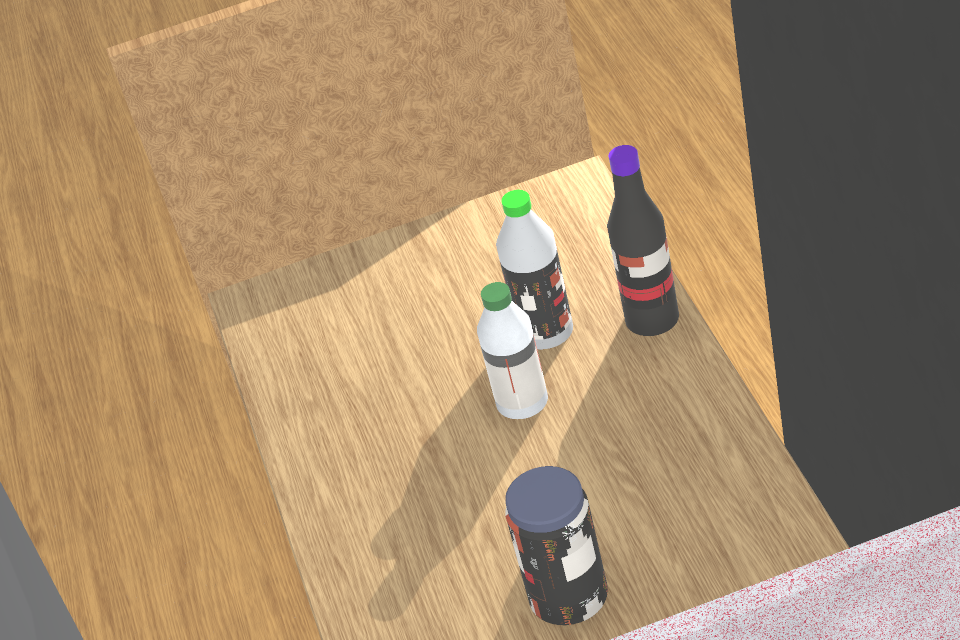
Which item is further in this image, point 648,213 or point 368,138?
point 368,138

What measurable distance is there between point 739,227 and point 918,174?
5.749ft

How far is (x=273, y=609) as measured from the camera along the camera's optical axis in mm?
3173

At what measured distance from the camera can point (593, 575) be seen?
71.63 inches

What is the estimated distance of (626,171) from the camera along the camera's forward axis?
198.4 cm

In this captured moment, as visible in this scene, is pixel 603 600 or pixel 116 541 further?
pixel 116 541

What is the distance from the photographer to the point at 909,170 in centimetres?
191.3

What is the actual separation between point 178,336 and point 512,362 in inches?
71.54

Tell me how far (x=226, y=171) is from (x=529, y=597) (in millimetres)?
724

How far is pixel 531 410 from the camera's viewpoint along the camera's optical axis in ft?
6.758

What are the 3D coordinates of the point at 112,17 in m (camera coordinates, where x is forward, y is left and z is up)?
(4.619, 0.875, 0.720)

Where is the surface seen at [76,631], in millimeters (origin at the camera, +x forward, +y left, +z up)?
(2591, 539, -416)

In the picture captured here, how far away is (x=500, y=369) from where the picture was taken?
201.8cm

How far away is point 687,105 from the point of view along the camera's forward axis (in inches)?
155.39

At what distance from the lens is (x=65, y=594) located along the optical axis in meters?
3.285

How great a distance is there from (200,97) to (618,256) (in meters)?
0.535

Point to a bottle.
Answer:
(640, 250)
